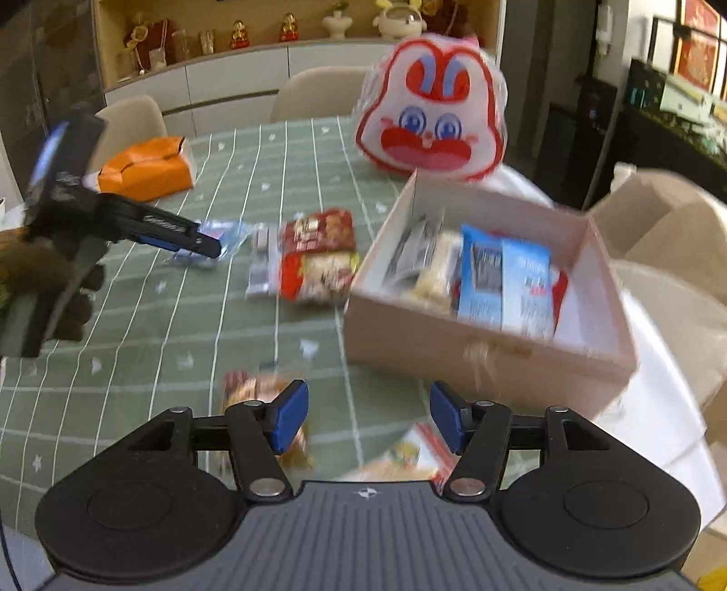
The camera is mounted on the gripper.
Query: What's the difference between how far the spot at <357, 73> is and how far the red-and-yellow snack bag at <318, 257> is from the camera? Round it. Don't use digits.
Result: Forty-six centimetres.
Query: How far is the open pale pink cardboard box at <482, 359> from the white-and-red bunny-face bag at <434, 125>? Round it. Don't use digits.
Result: Thirty-four centimetres.
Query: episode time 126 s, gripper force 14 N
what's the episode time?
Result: The episode time is 126 s.
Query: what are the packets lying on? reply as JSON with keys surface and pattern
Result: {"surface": "table with a cloth", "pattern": "white grid lines with small flowers"}
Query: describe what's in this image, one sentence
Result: A robot's black grippers are over a covered table with scattered snack packets, an open box holding more packets, and a big cartoon-face bag behind it.
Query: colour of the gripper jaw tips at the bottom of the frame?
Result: blue
